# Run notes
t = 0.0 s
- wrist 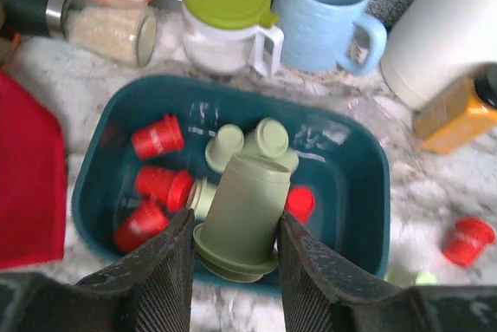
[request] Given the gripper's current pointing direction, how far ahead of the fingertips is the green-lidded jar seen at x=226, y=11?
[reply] approximately 230 mm
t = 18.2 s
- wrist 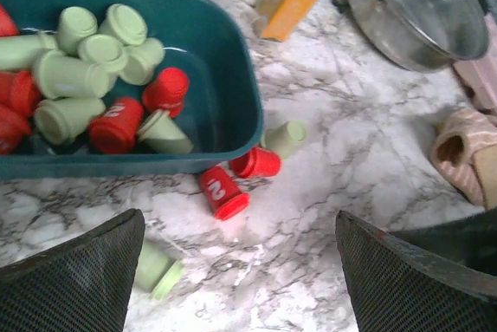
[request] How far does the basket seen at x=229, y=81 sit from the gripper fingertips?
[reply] approximately 209 mm
